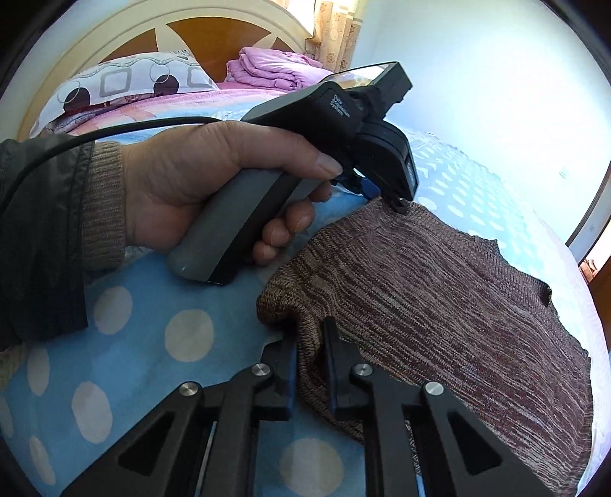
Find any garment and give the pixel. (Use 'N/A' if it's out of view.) (438, 290)
